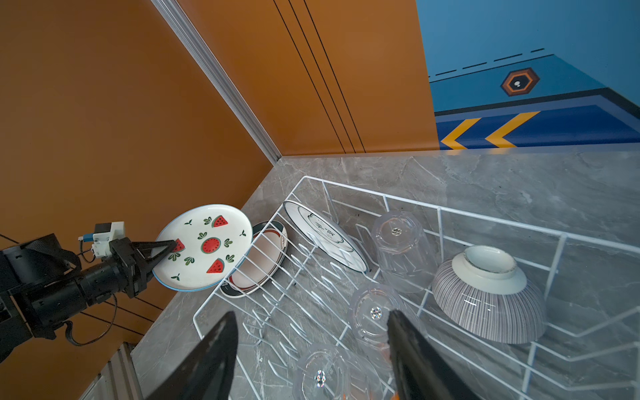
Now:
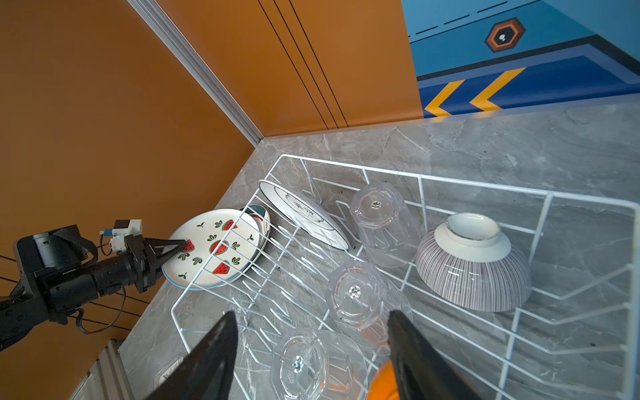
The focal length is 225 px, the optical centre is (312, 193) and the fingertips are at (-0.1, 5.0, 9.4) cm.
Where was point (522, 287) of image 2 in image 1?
[538, 322]
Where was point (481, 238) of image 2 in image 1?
[498, 271]
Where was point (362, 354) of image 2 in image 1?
[378, 376]
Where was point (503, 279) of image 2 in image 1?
[519, 312]
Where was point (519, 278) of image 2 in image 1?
[535, 313]
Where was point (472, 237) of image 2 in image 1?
[489, 269]
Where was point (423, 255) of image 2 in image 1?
[441, 283]
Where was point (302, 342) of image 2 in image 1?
[323, 358]
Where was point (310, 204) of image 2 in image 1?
[333, 226]
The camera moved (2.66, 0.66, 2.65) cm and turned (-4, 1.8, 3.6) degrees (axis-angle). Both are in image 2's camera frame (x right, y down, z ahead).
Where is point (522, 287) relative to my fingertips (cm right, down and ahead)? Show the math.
Match in image 1: (538, 322)
Lens distortion: small
Corrected for the turn = (538, 322) rotated by (4, -1.8, -3.6) degrees = (524, 285)
Shift in x = 524 - 522 = 2 px, too small to triangulate
Estimated depth ≈ 21.7 cm
Right of the camera ≈ 20.4 cm
Down from the camera ≈ 8.5 cm
From the fingertips = (right, down, depth) - fingertips = (20.4, 8.5, 21.7) - (-0.1, 5.0, 9.4) = (20.5, 3.5, 12.3) cm
Between the fingers? no
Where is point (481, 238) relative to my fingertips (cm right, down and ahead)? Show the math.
Match in image 1: (498, 271)
Lens distortion: small
Corrected for the turn = (498, 271) rotated by (4, -1.8, -3.6) degrees = (487, 241)
Shift in x = 487 - 481 = 6 px, too small to triangulate
Estimated depth ≈ 23.3 cm
Right of the camera ≈ 17.6 cm
Down from the camera ≈ 4.4 cm
From the fingertips = (right, down, depth) - fingertips = (17.6, 4.4, 23.3) - (-0.1, 5.0, 9.4) = (17.7, -0.6, 13.9) cm
Between the fingers? no
